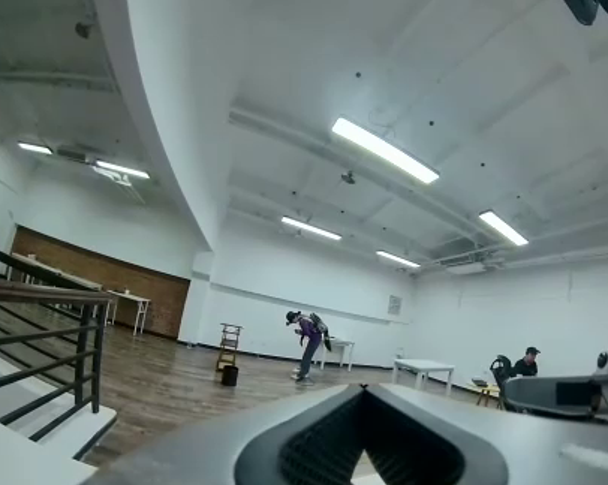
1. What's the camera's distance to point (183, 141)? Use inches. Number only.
78.3
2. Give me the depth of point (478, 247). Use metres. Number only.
3.864
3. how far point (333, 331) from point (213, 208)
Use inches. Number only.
155.3
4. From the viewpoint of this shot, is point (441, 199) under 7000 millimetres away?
Yes
